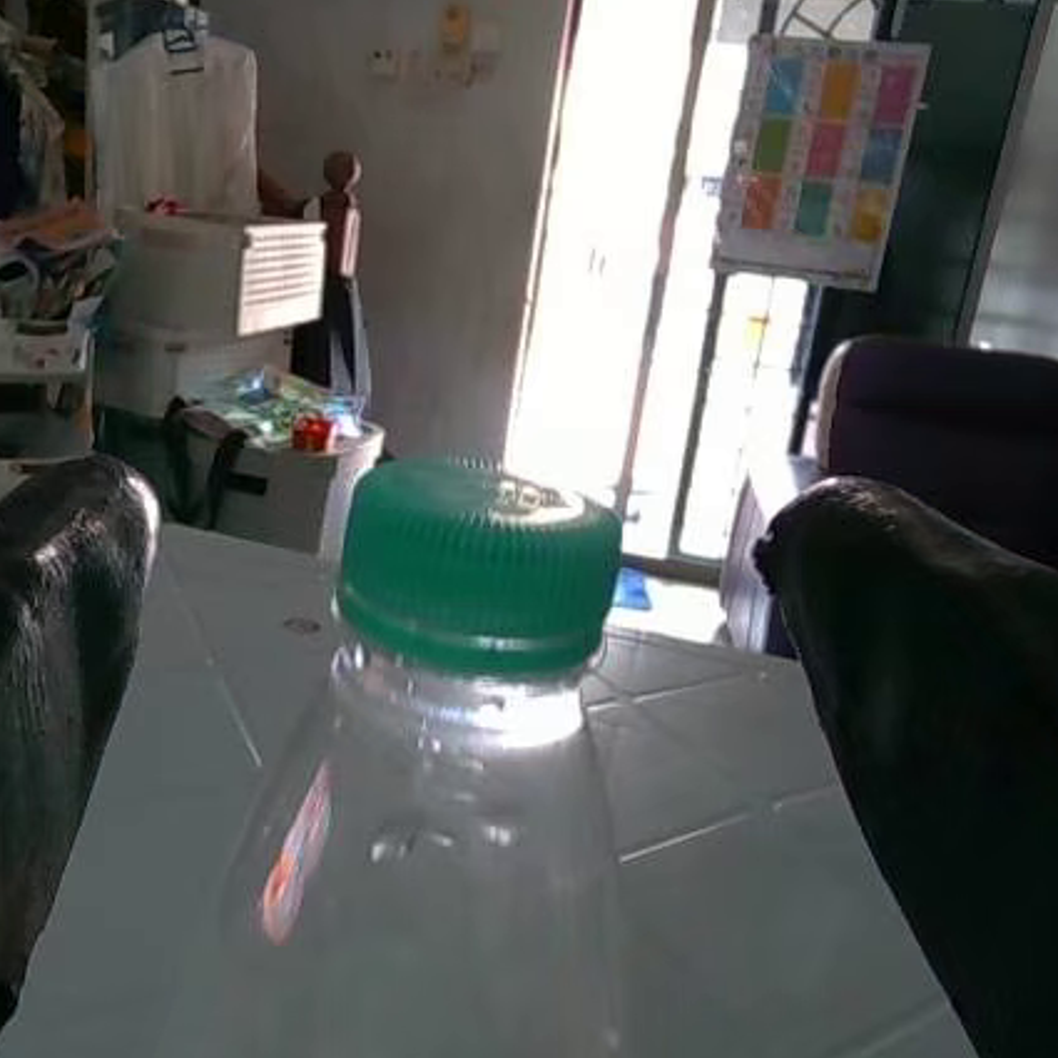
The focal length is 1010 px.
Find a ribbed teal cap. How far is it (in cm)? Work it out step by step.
Position in the image: (479, 568)
Opposite edges: (346, 541), (608, 602)
Size in pixels = √((608 - 346)² + (602 - 541)²) = 269 px
Actual size ≈ 2.8 cm
Distance from the camera = focal length × actual size / size in pixels = 1010 × 2.8 / 269 = 10.5 cm
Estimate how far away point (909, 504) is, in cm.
8.8
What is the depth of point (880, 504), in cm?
8.9
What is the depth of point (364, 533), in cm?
10.7
